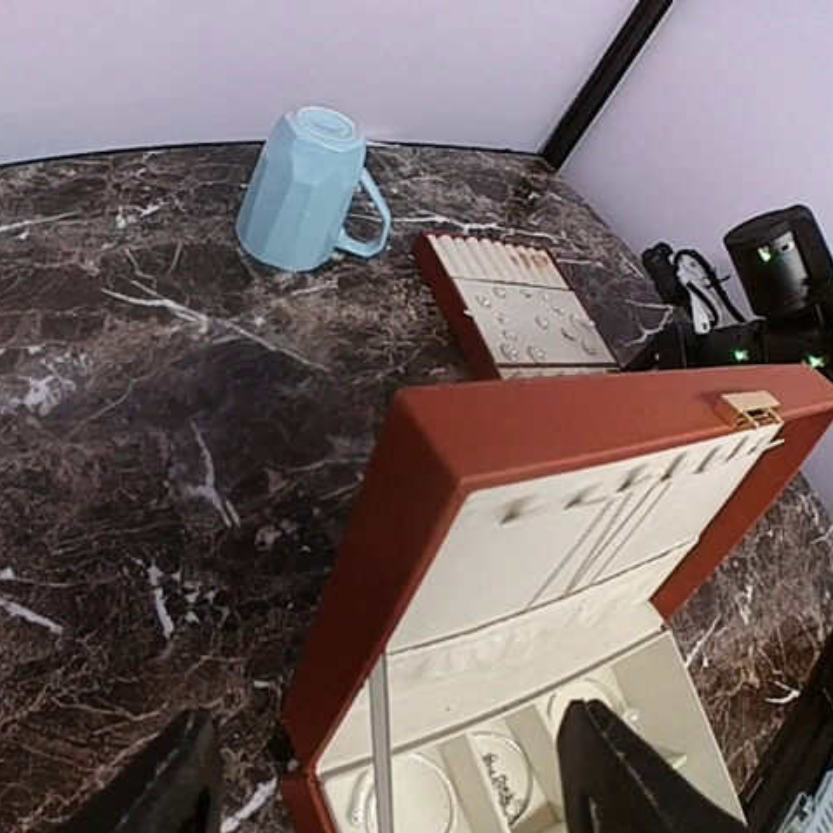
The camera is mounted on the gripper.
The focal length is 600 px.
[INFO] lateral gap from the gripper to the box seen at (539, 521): right by 4.6 centimeters
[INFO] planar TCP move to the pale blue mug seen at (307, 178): left by 5.4 centimeters; up by 8.2 centimeters
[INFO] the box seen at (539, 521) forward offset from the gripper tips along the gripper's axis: 8.7 centimeters
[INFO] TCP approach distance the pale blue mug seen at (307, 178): 35.9 centimeters
